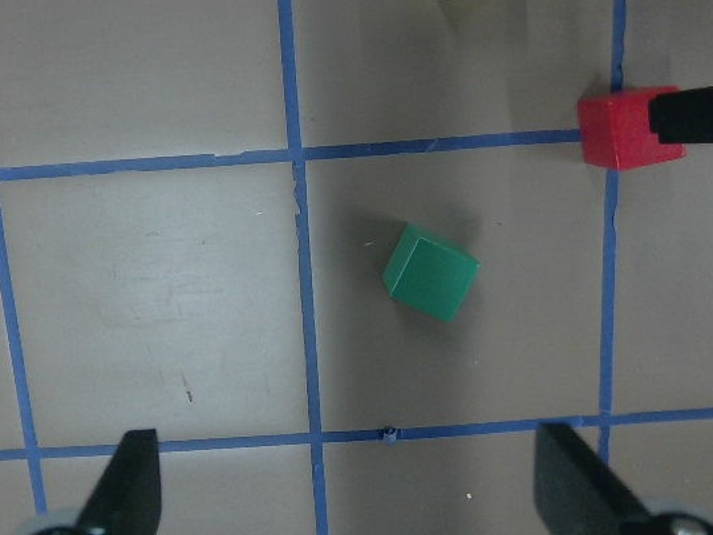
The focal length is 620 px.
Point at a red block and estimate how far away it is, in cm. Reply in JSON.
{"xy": [616, 137], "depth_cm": 41.4}
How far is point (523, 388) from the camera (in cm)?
50.5
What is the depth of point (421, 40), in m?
0.452
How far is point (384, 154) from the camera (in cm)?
46.9
